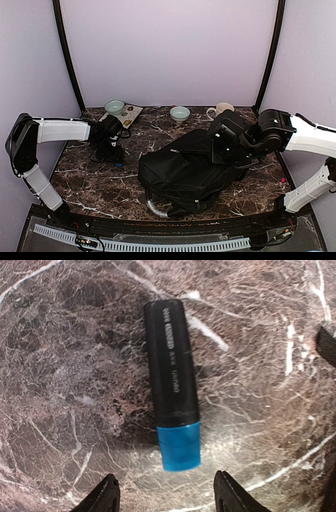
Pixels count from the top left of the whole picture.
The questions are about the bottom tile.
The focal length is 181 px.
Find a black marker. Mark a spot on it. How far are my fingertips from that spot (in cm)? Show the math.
Where the fingertips would meet: pixel (168, 482), depth ≈ 9.2 cm
Black marker: pixel (172, 386), depth ≈ 9.9 cm
Ahead = object depth − fingertip depth = 9.9 − 9.2 = 0.7 cm
Right of the fingertips ≈ 0.2 cm
Down from the fingertips ≈ -5.4 cm
Total distance = √(ahead² + right² + down²) = √(0.7² + 0.2² + (-5.4)²) = 5.4 cm
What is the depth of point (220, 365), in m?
0.112
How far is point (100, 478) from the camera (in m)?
0.126
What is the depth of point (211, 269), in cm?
10.1
